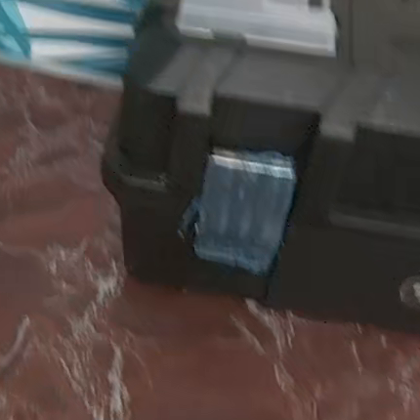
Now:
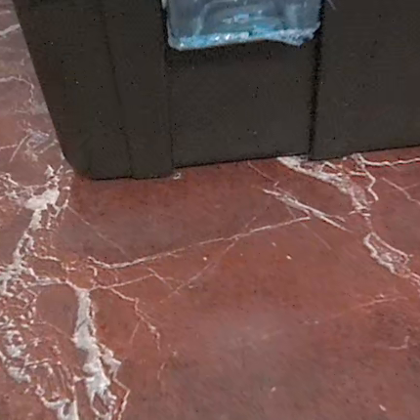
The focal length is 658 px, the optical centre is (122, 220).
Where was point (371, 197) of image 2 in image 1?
[287, 341]
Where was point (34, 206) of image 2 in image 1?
[100, 286]
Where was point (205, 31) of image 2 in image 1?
[213, 250]
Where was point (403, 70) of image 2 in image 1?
[317, 286]
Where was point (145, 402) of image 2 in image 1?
out of view
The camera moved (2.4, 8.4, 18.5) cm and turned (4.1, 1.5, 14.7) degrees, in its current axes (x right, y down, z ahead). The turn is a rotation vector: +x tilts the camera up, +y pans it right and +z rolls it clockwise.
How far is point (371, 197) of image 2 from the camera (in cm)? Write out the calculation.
Match in image 1: (287, 341)
Lens distortion: small, but non-square pixels can throw off triangulation
Estimated depth: about 24.2 cm
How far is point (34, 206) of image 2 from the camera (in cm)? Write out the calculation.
Match in image 1: (100, 286)
Lens distortion: small, but non-square pixels can throw off triangulation
Estimated depth: about 26.4 cm
